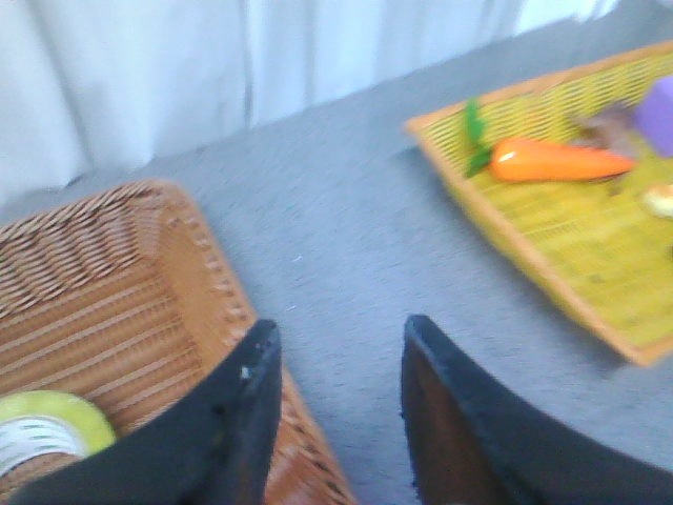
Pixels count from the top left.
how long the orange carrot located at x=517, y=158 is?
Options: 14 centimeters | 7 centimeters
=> 14 centimeters
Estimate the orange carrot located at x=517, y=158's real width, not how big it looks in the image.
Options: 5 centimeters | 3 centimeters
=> 3 centimeters
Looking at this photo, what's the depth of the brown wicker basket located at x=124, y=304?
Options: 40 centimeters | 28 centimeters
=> 40 centimeters
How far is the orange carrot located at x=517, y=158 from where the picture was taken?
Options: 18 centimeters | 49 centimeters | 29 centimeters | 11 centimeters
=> 49 centimeters
